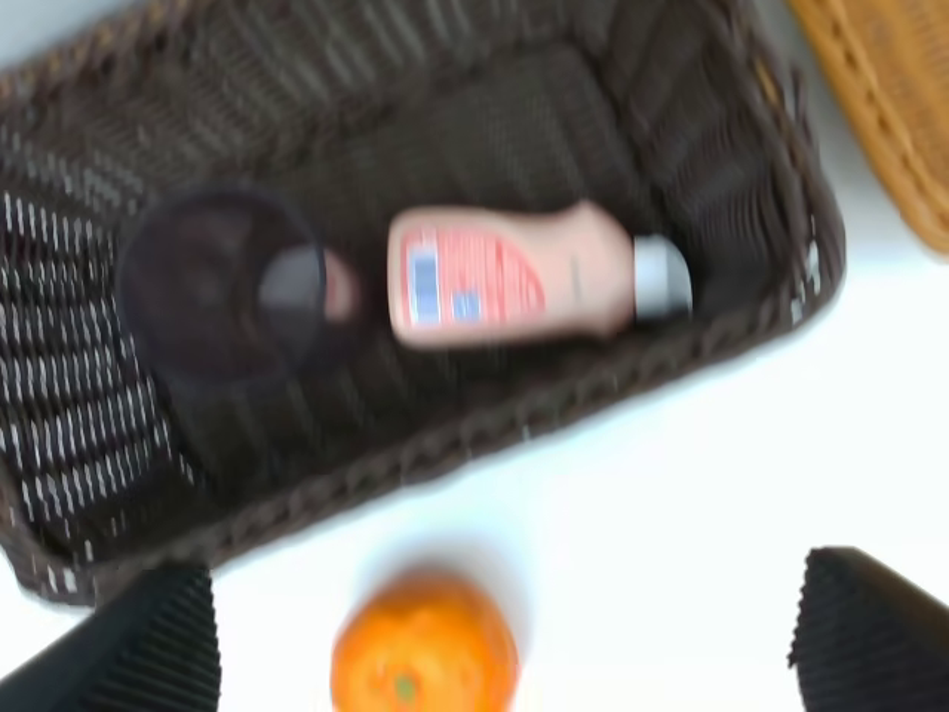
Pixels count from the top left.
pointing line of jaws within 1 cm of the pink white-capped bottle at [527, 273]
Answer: No.
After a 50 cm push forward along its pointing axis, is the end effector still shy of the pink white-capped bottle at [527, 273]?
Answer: No.
